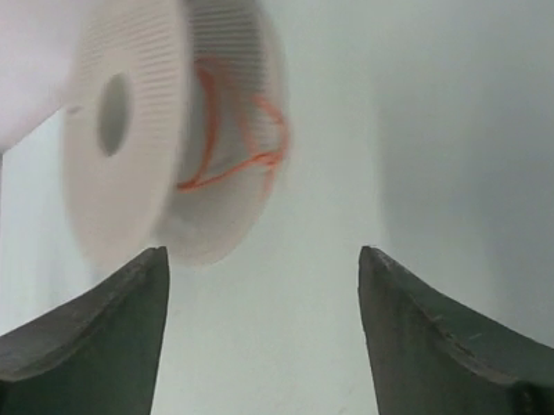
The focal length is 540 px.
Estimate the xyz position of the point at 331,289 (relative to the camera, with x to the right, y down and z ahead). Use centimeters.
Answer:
(2.8, 4.2, 27.8)

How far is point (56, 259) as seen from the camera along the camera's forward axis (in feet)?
2.067

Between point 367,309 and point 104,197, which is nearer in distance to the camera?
point 367,309

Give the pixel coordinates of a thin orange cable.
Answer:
[229, 143]

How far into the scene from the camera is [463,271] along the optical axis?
8.69 inches

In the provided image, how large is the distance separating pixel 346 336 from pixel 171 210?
0.651ft

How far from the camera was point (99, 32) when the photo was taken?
1.231ft

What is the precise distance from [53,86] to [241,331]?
1.329ft

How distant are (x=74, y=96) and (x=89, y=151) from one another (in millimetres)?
63

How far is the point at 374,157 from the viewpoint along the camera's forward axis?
0.857 ft

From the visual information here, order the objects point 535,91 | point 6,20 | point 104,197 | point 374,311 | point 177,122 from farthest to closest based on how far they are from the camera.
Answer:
point 6,20 → point 104,197 → point 177,122 → point 535,91 → point 374,311

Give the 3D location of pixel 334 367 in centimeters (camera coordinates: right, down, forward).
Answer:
(2.9, 8.0, 27.3)

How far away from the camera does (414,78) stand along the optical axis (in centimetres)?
24.6

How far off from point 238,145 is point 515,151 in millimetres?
183

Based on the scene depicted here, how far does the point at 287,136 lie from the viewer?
0.314 metres

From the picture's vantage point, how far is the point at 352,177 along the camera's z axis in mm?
272

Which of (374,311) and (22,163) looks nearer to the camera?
(374,311)

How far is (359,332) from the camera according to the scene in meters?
0.261
